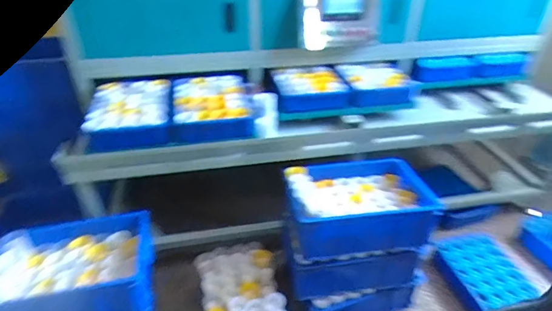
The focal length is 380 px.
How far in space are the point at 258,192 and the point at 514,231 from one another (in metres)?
1.329

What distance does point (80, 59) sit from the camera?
1.640m

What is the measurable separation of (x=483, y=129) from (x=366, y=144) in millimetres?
552

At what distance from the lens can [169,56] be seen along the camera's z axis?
1.737 m

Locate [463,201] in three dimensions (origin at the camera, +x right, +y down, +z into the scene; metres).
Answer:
(0.918, 0.224, 1.874)

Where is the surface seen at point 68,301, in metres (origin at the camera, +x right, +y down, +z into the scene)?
(-0.613, 0.431, 1.134)

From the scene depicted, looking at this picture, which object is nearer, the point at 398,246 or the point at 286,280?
the point at 398,246

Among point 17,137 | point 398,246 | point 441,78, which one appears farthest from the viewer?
point 441,78

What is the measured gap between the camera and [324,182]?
146.7cm

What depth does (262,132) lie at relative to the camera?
4.789 ft

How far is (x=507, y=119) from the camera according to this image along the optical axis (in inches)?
67.27

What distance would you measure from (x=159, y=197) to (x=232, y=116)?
2.211 ft

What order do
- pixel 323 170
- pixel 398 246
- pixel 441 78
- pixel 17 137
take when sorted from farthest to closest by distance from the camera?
pixel 441 78
pixel 17 137
pixel 323 170
pixel 398 246

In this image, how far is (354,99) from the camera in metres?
1.642

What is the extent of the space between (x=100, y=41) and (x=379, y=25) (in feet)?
4.165

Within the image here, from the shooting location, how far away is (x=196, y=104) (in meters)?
1.441

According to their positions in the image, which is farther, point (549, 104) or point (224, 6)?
point (549, 104)

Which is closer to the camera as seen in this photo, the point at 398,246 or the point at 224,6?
the point at 398,246

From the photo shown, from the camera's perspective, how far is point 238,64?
1789 millimetres

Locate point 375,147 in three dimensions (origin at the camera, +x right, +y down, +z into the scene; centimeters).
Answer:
(41.9, -3.2, 161.1)

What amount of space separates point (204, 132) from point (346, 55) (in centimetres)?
96.3

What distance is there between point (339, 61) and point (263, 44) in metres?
0.503

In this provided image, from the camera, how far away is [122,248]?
1308 mm
